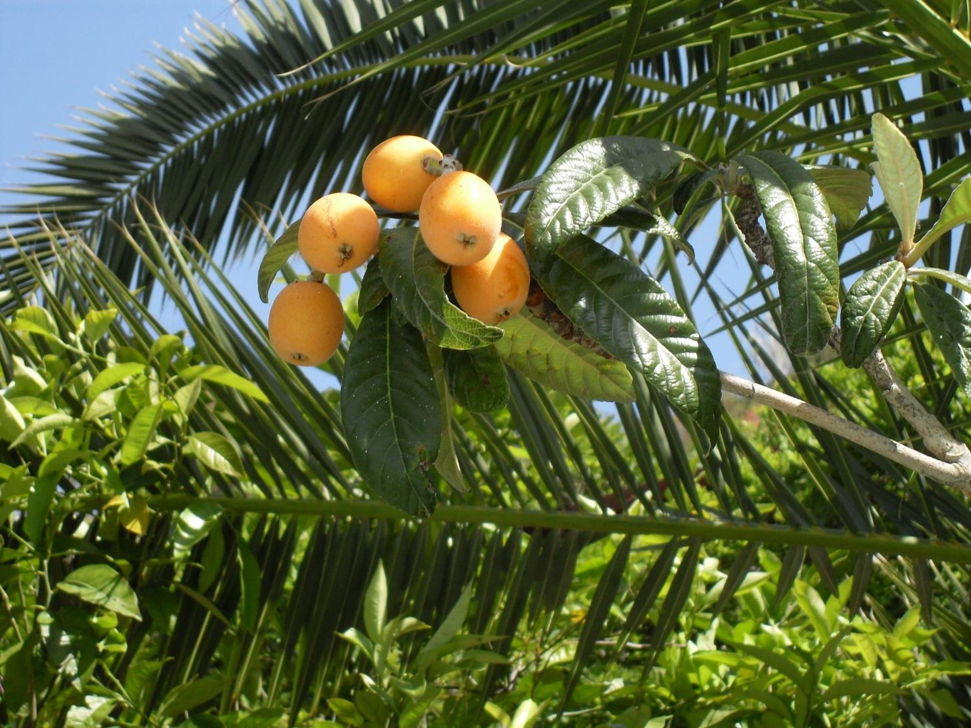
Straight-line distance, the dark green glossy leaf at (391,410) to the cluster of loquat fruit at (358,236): 3in.
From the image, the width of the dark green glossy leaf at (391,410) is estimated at 2in.
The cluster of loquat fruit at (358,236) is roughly 5in across.
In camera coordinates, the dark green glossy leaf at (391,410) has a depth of 27in.
